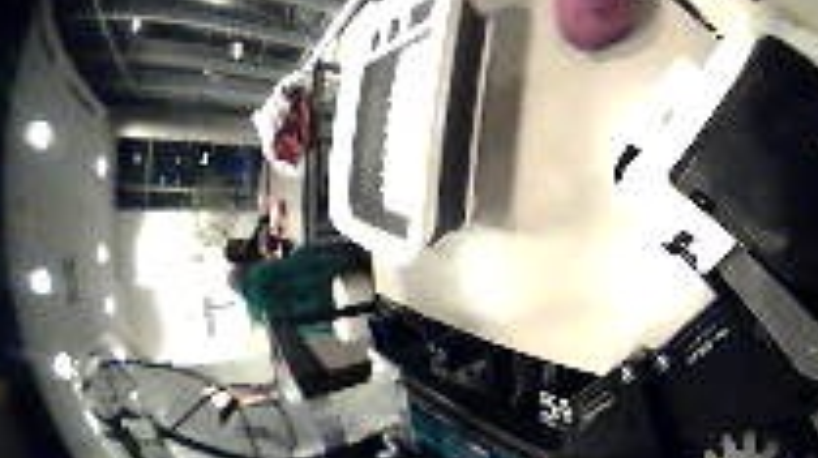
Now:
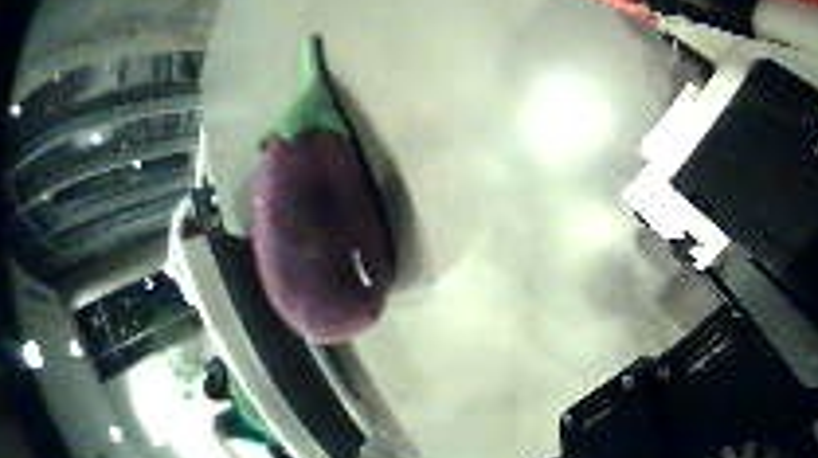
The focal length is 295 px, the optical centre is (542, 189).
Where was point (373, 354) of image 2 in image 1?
[546, 117]
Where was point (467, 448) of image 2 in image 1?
[594, 217]
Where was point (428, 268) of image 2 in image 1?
[657, 29]
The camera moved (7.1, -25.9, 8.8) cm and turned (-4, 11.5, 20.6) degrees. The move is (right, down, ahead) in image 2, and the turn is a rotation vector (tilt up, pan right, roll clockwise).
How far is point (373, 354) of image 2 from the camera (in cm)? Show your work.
In image 1: (546, 117)
Lens distortion: too large to triangulate
Depth ≈ 24.7 cm
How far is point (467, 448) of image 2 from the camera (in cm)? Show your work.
In image 1: (594, 217)
Lens distortion: too large to triangulate
Depth ≈ 22.7 cm
